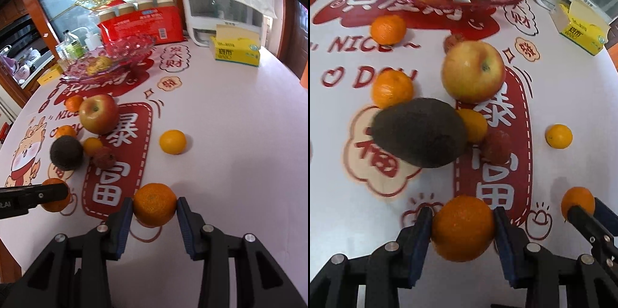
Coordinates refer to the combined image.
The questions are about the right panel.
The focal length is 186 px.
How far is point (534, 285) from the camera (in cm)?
5.3
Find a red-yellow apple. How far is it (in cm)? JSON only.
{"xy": [474, 71], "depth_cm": 14.7}
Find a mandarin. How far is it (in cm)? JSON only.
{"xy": [462, 228], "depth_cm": 9.6}
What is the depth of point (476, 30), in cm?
22.5
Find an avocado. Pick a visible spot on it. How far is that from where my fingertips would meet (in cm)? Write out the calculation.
Where the fingertips would meet: at (459, 214), depth ≈ 13.1 cm
Avocado: at (419, 131), depth ≈ 12.7 cm
Forward = object depth - fingertip depth = 12.7 - 13.1 = -0.4 cm
Right of the fingertips ≈ -2.8 cm
Down from the fingertips ≈ -5.9 cm
Distance = sqrt(forward^2 + right^2 + down^2) = sqrt((-0.4)^2 + (-2.8)^2 + (-5.9)^2) = 6.5 cm
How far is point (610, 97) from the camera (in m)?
0.314
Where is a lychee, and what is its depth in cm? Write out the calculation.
Pixel: (496, 147)
Opposite edges: (494, 131), (497, 164)
Span in pixels = sqrt((497 - 494)^2 + (164 - 131)^2) = 33 px
Physical span ≈ 3.2 cm
Depth = focal length * physical span / span in pixels = 186 * 3.2 / 33 = 18.0 cm
